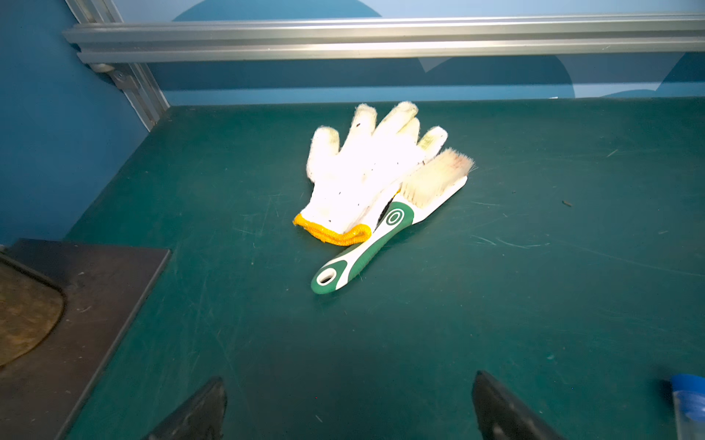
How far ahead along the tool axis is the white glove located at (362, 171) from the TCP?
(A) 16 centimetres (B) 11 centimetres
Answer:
(A) 16 centimetres
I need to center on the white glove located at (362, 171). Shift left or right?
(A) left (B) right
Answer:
(B) right
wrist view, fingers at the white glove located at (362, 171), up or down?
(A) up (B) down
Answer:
(A) up
